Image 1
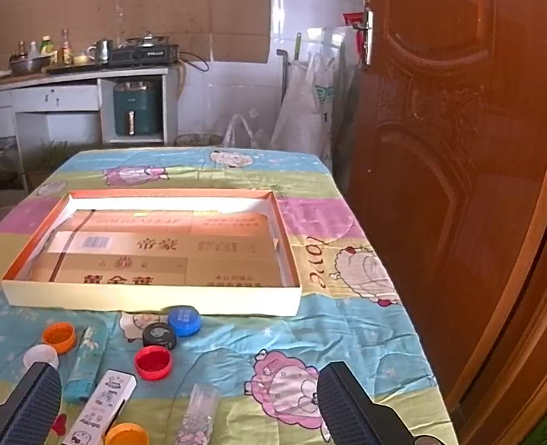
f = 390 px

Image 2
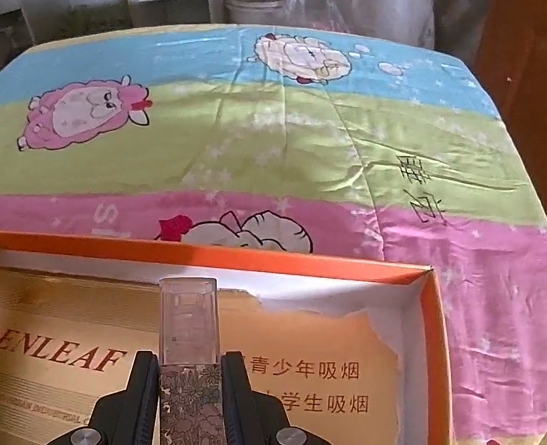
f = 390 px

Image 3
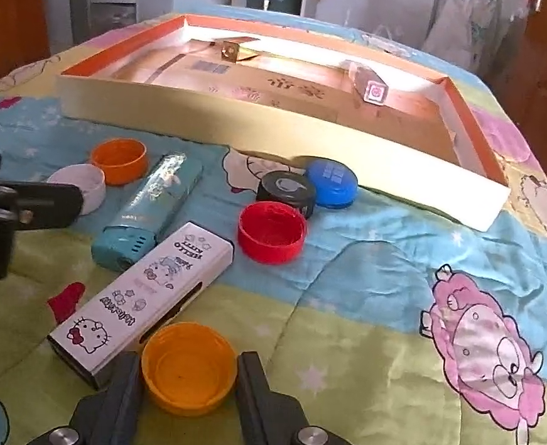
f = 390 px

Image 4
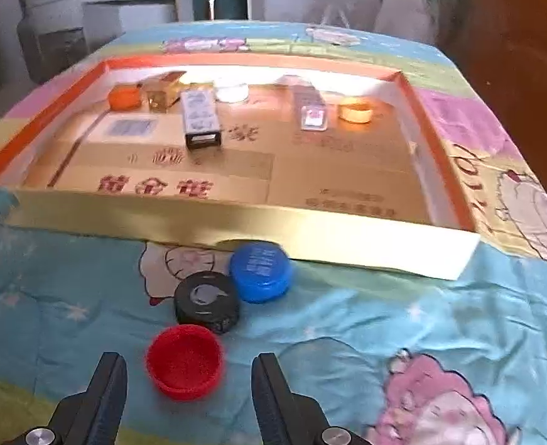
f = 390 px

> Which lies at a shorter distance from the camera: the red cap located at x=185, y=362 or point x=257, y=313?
The red cap located at x=185, y=362
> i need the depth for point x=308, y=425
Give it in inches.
~3.2 inches
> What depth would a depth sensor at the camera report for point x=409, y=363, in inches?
~6.1 inches
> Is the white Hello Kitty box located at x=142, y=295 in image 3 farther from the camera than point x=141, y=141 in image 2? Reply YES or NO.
NO
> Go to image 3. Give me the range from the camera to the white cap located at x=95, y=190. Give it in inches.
~6.7 inches
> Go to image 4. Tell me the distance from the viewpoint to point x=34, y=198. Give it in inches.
~7.4 inches
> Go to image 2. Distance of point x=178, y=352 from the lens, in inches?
~4.4 inches
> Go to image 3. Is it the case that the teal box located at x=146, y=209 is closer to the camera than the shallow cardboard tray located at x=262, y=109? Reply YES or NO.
YES
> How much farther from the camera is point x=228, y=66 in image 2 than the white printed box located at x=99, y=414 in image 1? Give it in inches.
3.6 inches
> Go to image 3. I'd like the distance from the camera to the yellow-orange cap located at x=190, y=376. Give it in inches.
~4.3 inches
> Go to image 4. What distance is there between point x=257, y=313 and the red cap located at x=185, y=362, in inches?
~1.6 inches
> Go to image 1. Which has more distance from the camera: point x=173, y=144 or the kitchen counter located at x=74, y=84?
Point x=173, y=144
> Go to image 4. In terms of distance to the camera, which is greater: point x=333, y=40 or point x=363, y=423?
Point x=333, y=40
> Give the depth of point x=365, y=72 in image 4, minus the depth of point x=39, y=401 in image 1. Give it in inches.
10.3 inches
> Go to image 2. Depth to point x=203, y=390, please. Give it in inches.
~4.1 inches
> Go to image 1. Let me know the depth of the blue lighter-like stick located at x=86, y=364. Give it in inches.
~10.7 inches
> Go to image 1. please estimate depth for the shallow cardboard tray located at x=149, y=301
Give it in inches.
~13.4 inches
